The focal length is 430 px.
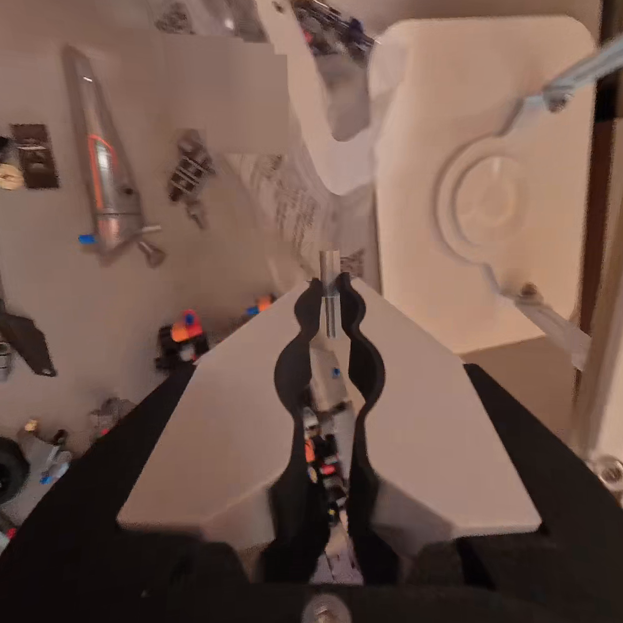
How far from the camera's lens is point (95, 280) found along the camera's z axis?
26.5cm

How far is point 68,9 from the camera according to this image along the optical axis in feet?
0.762

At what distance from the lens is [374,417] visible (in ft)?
0.264

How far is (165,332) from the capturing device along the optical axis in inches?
10.37

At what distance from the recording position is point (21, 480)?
27.0 centimetres

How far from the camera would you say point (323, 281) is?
0.458 ft

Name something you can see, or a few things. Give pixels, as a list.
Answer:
- small grey pin (328, 293)

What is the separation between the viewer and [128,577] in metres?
0.057

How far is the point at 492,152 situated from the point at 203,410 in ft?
0.956

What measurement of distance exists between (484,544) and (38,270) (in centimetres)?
27.3

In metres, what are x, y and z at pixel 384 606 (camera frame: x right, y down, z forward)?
(0.009, 0.035, 0.049)

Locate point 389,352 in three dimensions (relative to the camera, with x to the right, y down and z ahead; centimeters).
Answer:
(1.8, 1.0, 9.7)

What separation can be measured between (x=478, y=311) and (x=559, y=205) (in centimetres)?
10.1

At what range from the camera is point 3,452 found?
0.263 meters
